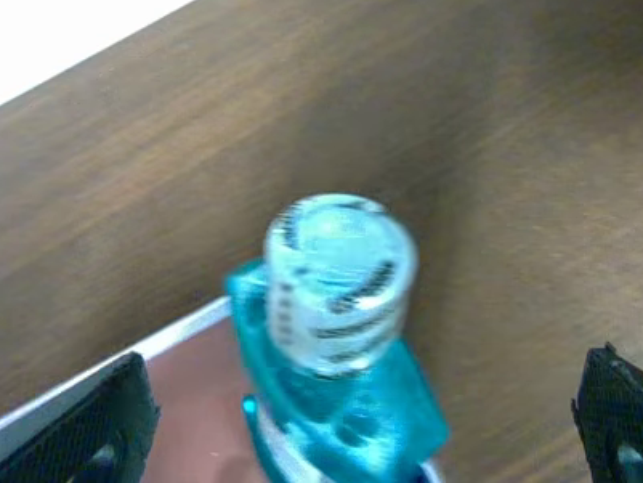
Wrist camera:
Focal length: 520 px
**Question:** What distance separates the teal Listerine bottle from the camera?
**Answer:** about 0.128 m

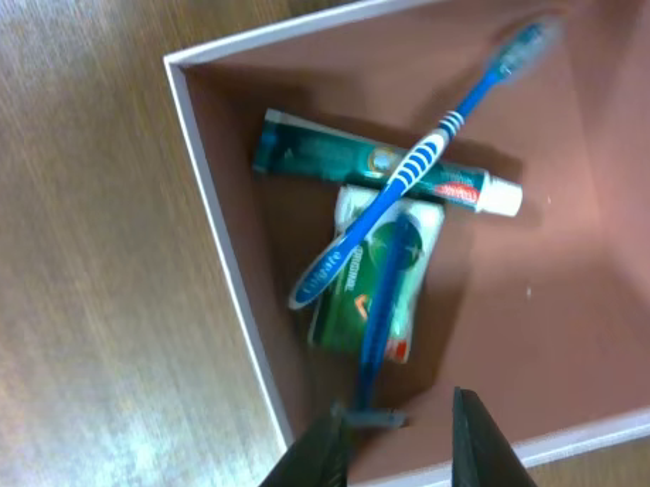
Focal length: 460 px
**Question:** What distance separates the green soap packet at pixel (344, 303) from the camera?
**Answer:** about 0.242 m

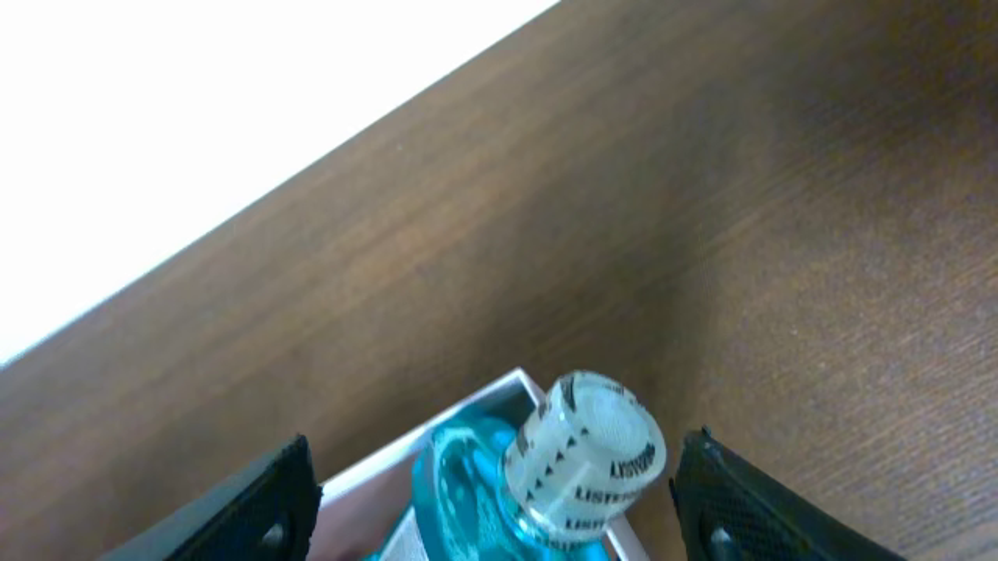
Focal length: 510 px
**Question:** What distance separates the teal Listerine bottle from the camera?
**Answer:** about 0.124 m

